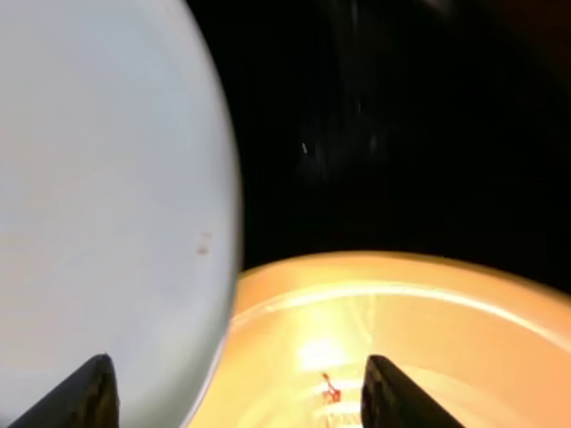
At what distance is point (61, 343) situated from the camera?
159mm

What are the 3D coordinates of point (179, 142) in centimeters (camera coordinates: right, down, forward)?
(-2.8, -1.9, 13.3)

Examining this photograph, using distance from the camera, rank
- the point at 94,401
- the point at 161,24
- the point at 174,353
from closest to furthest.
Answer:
the point at 94,401 < the point at 161,24 < the point at 174,353

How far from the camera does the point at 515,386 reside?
13.7 centimetres

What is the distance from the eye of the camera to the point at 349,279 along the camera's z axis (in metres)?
0.133

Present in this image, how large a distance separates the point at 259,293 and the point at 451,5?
8.8 cm

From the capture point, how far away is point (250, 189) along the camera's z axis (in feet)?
0.510

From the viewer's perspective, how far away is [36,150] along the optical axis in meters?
0.151

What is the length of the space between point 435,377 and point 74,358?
0.107 metres

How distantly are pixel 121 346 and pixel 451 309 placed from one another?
0.305 ft

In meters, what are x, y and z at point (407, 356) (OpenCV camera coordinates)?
(0.032, 0.038, 0.143)

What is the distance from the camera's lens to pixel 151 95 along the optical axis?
0.445 feet

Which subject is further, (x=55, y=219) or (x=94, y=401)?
(x=55, y=219)

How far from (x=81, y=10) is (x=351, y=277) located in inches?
4.03

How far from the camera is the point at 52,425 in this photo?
2.54 inches

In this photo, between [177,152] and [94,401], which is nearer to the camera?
[94,401]

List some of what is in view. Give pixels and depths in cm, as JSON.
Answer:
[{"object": "yellow plate", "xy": [480, 374], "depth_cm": 13.9}]

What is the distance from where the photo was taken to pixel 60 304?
0.157 m
